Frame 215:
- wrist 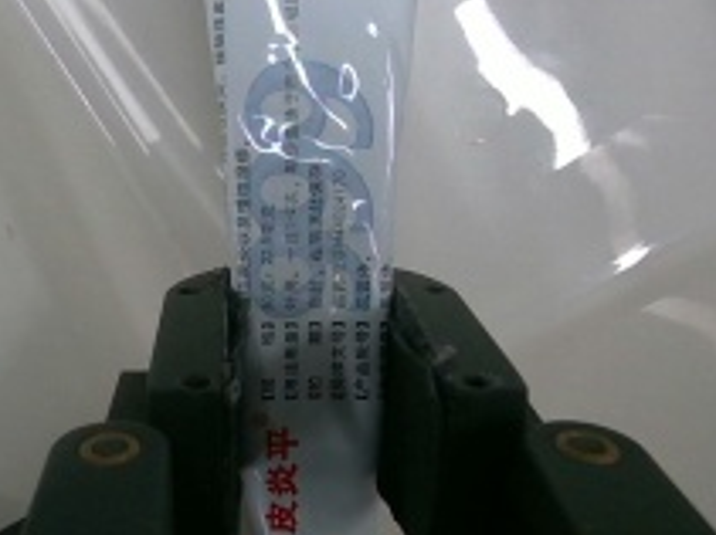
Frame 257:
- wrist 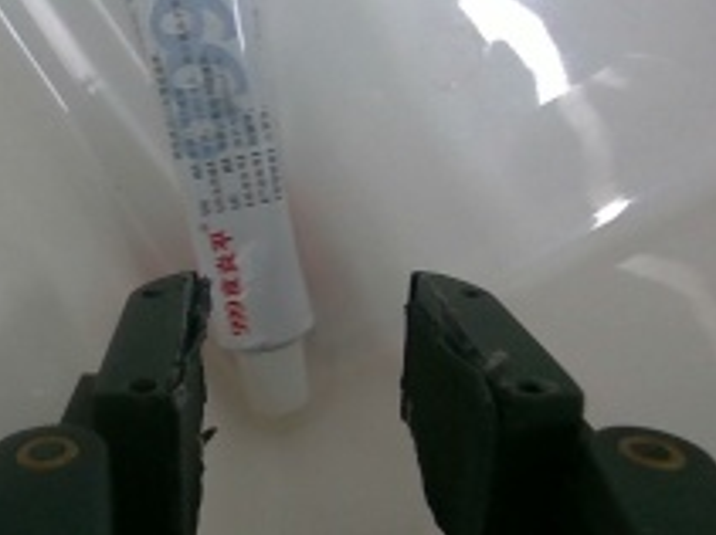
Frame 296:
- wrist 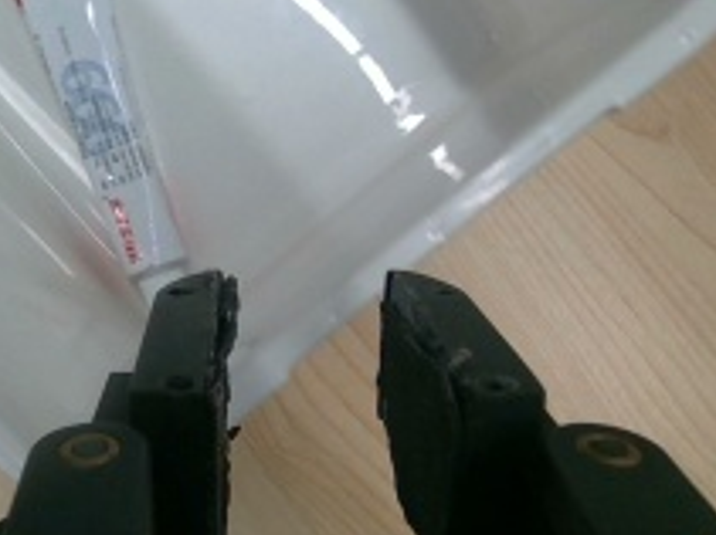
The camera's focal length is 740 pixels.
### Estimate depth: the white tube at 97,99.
about 240mm

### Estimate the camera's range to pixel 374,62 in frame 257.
about 153mm

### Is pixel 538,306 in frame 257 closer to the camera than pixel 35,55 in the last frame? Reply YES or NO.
YES

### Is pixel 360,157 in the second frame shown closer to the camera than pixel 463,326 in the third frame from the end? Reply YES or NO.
NO

